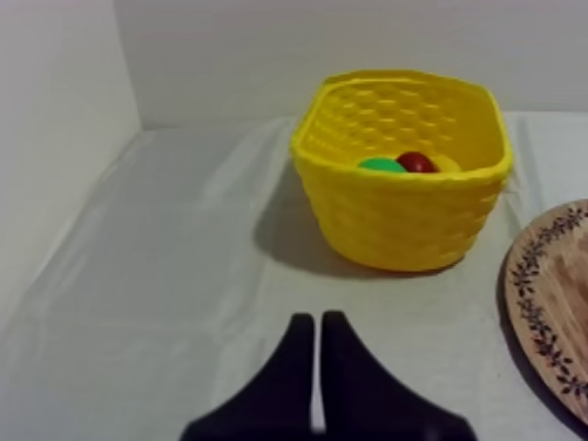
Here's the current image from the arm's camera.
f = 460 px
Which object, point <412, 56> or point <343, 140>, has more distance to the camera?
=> point <412, 56>
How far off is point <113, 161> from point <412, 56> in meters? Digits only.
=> 0.481
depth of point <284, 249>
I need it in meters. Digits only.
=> 0.448
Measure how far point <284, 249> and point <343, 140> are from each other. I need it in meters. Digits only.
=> 0.154
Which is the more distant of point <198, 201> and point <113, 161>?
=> point <113, 161>
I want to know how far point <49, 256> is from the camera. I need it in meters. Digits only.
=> 0.501
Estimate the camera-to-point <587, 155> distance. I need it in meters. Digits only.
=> 0.499
